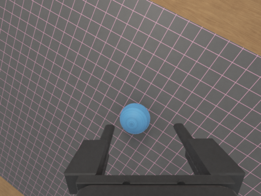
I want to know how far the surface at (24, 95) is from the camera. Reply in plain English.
The distance between the lens and the surface at (24, 95) is 0.314 m.
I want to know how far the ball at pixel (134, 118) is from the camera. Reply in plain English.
The distance between the lens and the ball at pixel (134, 118) is 0.195 m.
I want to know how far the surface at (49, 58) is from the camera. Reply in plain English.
The distance between the lens and the surface at (49, 58) is 0.277 m.
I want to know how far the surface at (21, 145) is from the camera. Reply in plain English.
The distance between the lens and the surface at (21, 145) is 0.350 m.
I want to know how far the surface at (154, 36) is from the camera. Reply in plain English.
The distance between the lens and the surface at (154, 36) is 0.217 m.
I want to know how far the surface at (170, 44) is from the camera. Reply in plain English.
The distance between the lens and the surface at (170, 44) is 0.213 m.
